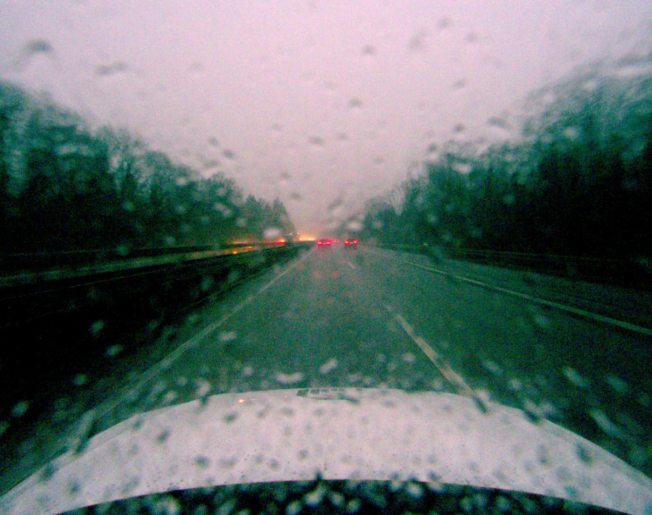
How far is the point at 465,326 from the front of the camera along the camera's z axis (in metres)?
6.92

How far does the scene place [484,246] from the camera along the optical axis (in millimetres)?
39280

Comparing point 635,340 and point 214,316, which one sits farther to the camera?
point 214,316

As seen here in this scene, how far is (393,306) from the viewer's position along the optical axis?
8878 mm

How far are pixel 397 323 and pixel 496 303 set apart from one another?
2.95 metres

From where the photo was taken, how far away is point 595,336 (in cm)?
610

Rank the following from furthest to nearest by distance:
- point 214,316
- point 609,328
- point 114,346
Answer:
point 214,316
point 609,328
point 114,346

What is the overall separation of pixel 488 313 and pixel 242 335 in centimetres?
477

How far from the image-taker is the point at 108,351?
5554mm

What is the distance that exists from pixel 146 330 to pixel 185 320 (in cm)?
100

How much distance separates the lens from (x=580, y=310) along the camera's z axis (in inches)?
325

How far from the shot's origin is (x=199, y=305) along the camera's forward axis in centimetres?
929

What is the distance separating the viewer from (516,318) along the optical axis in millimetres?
7591

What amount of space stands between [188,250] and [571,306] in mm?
9882

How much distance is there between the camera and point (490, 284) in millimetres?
13065

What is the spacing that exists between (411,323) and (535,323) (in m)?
2.13

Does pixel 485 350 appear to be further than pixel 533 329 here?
No

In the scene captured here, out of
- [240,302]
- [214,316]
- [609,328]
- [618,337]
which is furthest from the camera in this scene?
[240,302]

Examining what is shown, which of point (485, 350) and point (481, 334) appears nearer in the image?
point (485, 350)

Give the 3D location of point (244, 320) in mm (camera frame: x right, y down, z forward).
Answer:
(-1528, 1151, 7577)

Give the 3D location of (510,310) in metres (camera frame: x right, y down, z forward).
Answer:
(3.77, 1.06, 8.32)

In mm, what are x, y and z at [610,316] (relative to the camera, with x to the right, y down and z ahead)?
(5311, 1072, 7624)

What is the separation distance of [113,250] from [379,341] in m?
5.36
